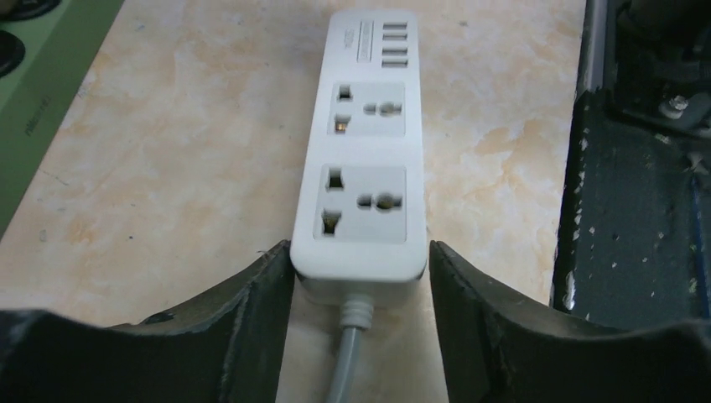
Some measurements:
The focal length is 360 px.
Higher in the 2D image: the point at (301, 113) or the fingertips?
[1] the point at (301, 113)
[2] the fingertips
1
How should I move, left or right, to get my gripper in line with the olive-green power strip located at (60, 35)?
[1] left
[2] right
1
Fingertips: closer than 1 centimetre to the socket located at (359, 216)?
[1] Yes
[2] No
2
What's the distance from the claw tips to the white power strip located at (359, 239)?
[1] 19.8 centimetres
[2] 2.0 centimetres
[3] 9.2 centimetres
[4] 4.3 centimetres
2
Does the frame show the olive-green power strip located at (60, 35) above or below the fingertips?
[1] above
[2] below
1
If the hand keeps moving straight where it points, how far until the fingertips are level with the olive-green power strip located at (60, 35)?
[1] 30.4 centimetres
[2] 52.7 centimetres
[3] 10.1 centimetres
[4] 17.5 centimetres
3
